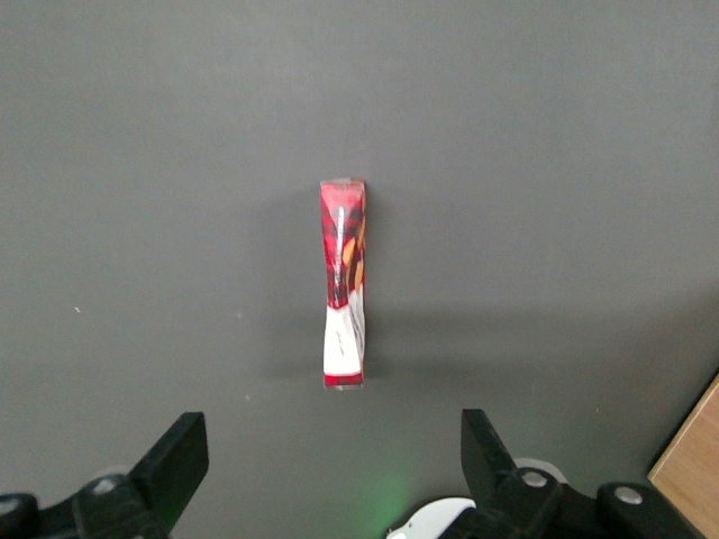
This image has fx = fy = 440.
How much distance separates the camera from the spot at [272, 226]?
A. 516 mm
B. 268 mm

A

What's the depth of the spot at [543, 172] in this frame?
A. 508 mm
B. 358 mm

A

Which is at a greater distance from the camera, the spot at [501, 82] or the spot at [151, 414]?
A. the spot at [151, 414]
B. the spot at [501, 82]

A

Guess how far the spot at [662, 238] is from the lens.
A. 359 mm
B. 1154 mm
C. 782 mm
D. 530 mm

D

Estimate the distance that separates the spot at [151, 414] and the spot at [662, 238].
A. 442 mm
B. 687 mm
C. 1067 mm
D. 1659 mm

B

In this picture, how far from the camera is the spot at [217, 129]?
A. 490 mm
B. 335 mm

A

